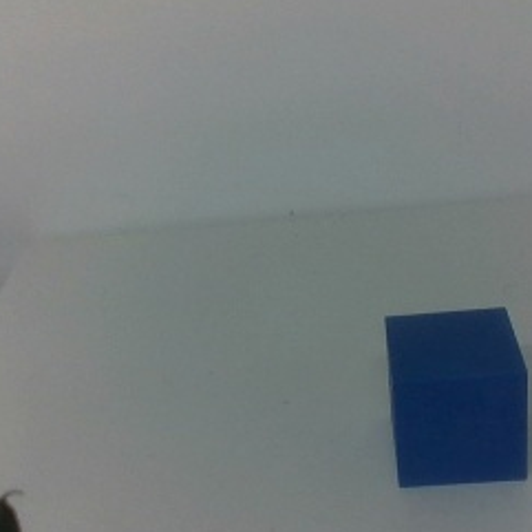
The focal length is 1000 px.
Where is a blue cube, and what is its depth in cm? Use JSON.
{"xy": [453, 349], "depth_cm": 38.4}
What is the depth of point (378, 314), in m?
0.520
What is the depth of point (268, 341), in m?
0.511
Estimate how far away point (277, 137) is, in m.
0.612
